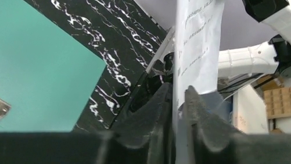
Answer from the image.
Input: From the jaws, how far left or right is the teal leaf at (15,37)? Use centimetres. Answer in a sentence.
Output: My estimate is 30.3 cm left.
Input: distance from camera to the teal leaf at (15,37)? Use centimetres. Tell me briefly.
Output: 45.8 cm.
